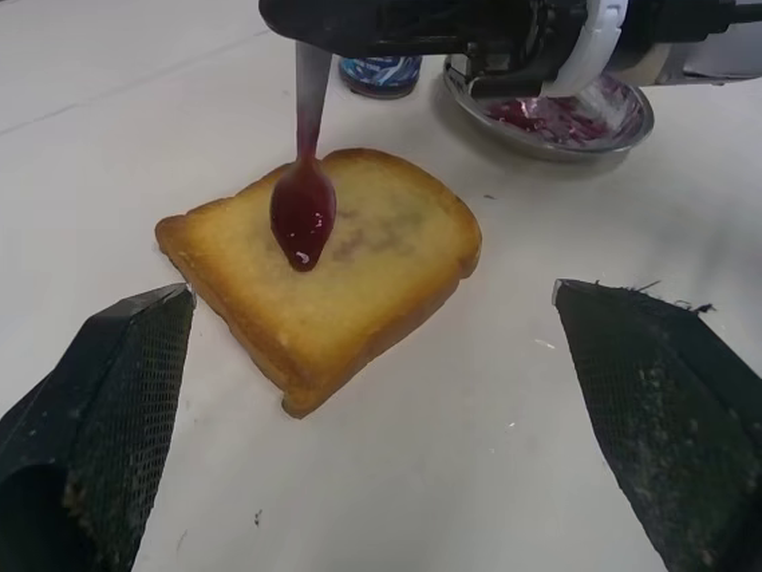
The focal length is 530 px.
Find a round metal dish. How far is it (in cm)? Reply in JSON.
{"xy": [615, 103], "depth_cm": 34.7}
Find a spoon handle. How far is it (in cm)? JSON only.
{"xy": [311, 59], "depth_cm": 19.6}
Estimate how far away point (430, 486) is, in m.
0.193
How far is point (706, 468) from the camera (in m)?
0.061
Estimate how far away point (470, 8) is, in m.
0.187
